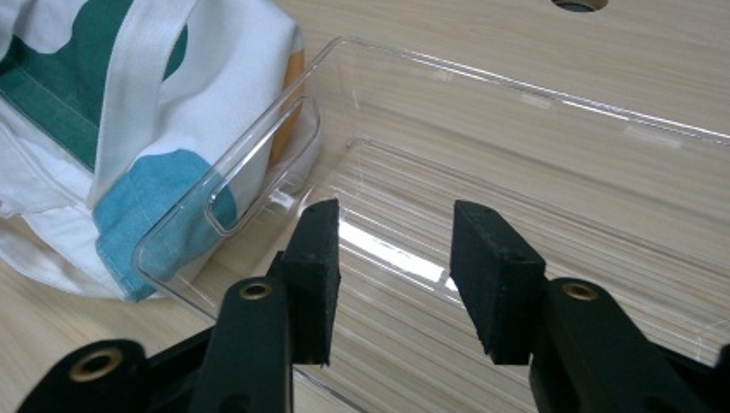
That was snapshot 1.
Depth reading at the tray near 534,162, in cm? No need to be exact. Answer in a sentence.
The estimated depth of the tray near 534,162 from the camera is 24 cm.
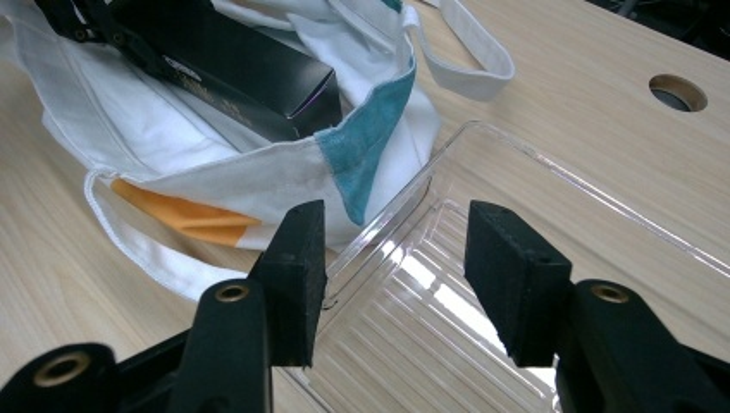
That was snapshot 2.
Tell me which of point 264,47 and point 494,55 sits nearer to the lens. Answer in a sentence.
Of point 264,47 and point 494,55, the shallower in depth is point 264,47.
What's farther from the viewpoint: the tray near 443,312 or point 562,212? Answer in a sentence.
Comparing the tray near 443,312 with point 562,212, the object at greater depth is point 562,212.
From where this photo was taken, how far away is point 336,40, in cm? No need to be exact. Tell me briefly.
Point 336,40 is at a depth of 29 cm.
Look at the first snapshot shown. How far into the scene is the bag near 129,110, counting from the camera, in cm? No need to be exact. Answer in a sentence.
The estimated depth of the bag near 129,110 from the camera is 18 cm.
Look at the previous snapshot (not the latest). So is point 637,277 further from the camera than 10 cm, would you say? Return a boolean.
True
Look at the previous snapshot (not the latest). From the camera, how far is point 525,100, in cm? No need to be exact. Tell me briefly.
The camera is separated from point 525,100 by 28 cm.
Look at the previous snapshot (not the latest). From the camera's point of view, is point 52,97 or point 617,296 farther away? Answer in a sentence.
In terms of distance to the camera, between point 617,296 and point 52,97 the larger belongs to point 52,97.
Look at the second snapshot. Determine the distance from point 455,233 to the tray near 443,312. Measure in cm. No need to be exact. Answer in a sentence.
The estimated distance from the tray near 443,312 to point 455,233 is 6 cm.
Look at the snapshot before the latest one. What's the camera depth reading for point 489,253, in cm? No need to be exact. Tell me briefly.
Point 489,253 is at a depth of 8 cm.
